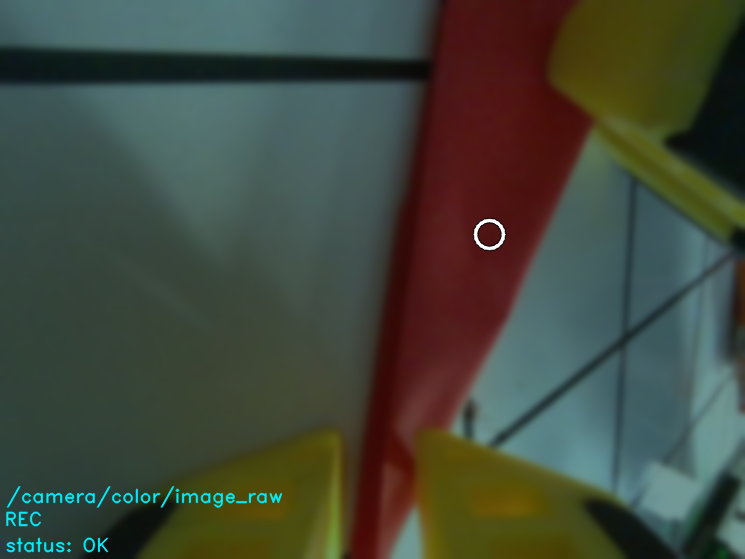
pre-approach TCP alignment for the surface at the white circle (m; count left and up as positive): -0.025, +0.036
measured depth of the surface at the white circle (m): 0.104
